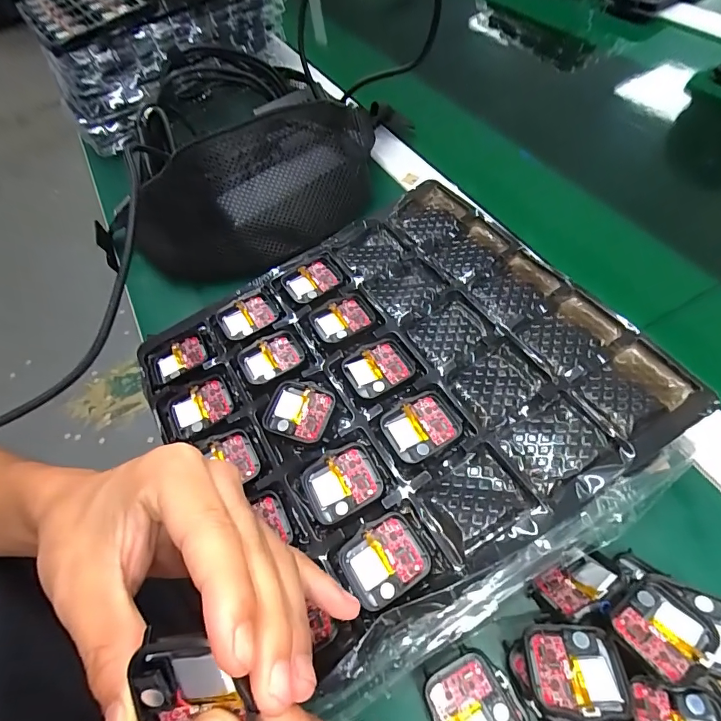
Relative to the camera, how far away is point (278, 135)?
380mm

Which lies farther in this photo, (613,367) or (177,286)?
(177,286)

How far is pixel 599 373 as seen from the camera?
0.854 ft

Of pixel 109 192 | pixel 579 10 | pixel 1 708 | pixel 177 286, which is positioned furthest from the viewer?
pixel 579 10

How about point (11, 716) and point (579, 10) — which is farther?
point (579, 10)

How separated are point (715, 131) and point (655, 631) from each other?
966 millimetres

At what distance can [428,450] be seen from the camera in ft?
0.817

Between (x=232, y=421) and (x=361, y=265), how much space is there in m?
0.157

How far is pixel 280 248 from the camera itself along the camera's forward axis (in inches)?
15.42

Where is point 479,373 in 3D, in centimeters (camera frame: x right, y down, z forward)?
(7.7, 0.9, 27.9)

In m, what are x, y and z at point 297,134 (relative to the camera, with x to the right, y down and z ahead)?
(-0.056, -0.200, 0.381)

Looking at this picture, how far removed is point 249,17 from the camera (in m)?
0.497

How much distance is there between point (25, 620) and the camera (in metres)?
0.269

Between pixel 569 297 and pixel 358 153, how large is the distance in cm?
24.5

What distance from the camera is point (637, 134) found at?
856 millimetres

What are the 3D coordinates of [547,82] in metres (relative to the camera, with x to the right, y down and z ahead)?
(0.327, -0.486, 0.753)

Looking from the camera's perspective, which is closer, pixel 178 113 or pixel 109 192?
pixel 178 113

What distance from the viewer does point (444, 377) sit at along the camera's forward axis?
277 millimetres

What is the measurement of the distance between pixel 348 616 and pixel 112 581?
97 mm

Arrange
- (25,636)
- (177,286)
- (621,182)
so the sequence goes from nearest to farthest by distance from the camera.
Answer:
(25,636) < (177,286) < (621,182)

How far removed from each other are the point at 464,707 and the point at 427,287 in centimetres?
24.7

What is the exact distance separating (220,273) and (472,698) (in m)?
0.368

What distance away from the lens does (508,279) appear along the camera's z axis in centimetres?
30.7
